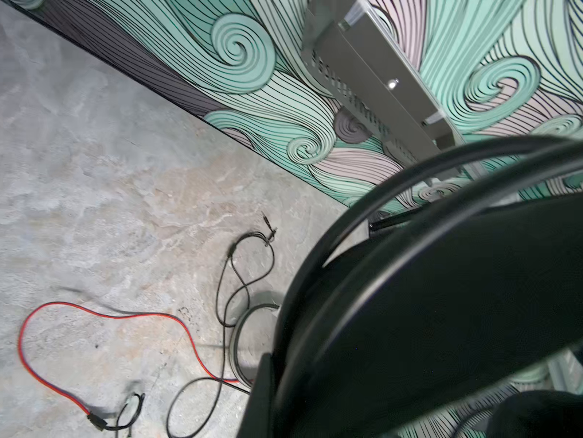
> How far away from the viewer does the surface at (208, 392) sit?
0.451 metres
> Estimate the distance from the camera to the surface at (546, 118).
0.582 metres
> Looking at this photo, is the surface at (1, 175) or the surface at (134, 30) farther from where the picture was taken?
The surface at (134, 30)
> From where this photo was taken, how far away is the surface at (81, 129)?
0.431 metres
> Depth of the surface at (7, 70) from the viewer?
0.384 metres
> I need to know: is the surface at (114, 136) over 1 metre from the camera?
No
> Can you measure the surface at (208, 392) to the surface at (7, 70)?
0.626 metres
